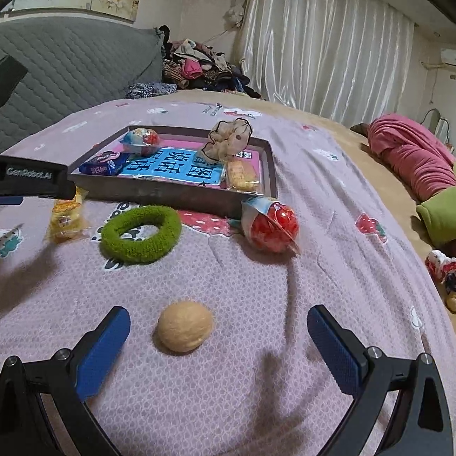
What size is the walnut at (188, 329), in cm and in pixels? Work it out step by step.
Physical size ~ 3.0 cm
Endpoints: (166, 307), (202, 343)
Apparent size = sqrt((202 - 166)**2 + (343 - 307)**2) = 51 px
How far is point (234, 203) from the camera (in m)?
0.24
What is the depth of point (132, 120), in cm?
49.7
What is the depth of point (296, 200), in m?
0.29
